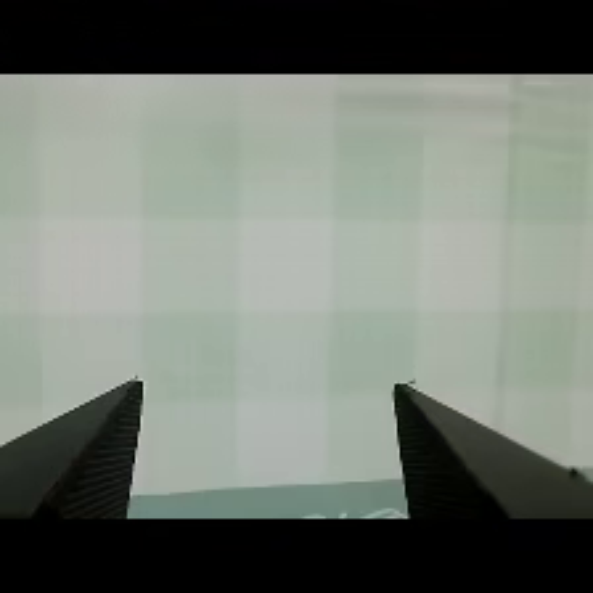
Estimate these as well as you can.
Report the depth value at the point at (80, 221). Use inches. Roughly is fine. 10 inches
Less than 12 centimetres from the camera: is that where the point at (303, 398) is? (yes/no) no
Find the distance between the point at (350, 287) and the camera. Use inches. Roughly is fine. 11 inches
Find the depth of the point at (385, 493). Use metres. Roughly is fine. 0.29 metres
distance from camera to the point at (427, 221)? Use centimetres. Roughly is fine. 28 centimetres
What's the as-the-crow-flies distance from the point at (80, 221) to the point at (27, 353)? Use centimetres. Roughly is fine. 6 centimetres
